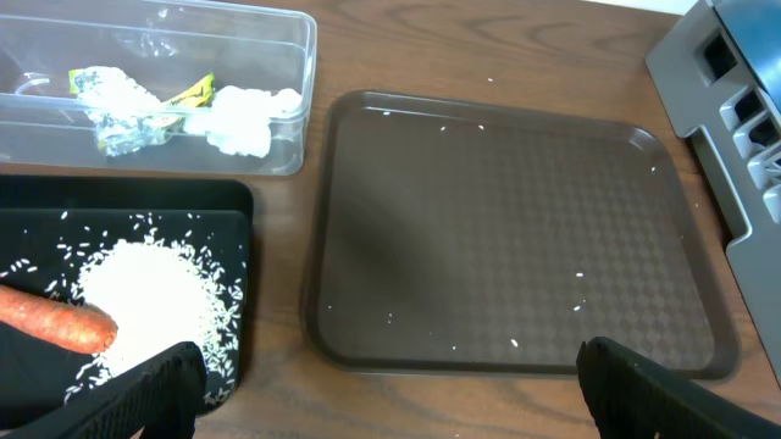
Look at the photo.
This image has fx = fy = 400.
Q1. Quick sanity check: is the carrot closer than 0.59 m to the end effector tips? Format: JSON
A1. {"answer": true}

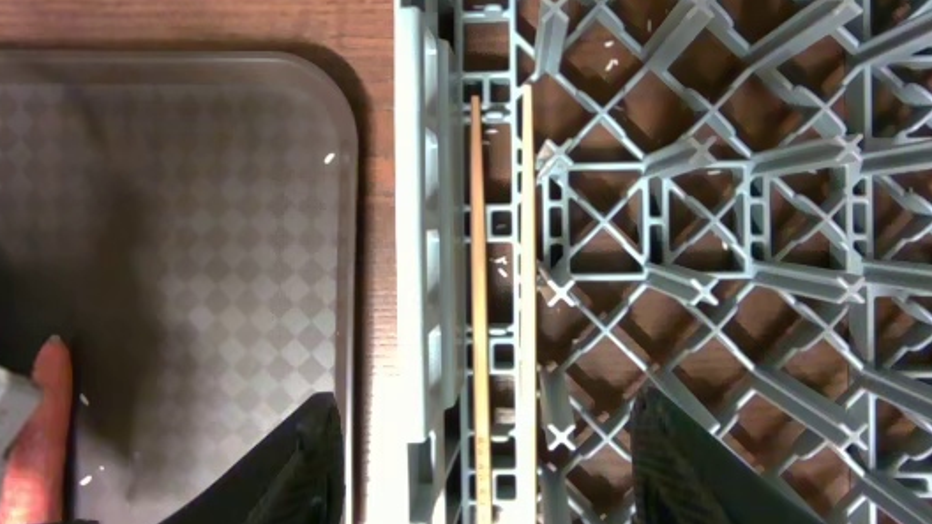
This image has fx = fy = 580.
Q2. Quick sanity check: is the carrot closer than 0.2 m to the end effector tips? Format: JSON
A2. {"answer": false}

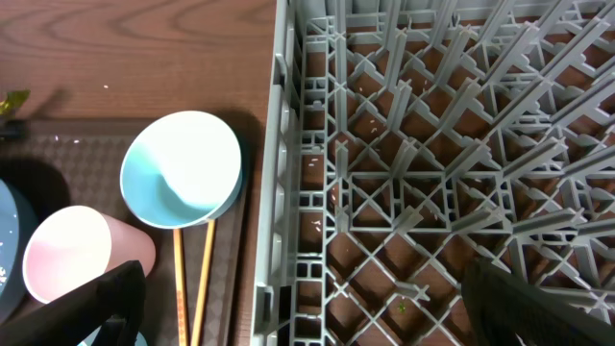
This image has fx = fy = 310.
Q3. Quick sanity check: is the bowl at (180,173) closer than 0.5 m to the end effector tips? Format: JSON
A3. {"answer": true}

